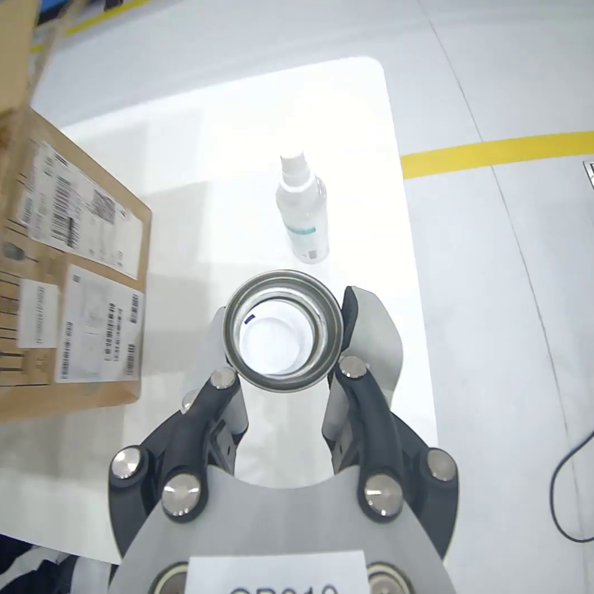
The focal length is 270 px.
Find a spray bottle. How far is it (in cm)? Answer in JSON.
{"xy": [304, 214], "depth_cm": 20.5}
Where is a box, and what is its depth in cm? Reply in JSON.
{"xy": [57, 271], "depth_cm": 21.5}
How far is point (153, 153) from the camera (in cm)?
36.1
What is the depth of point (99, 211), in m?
0.26
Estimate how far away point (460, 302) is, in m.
0.80
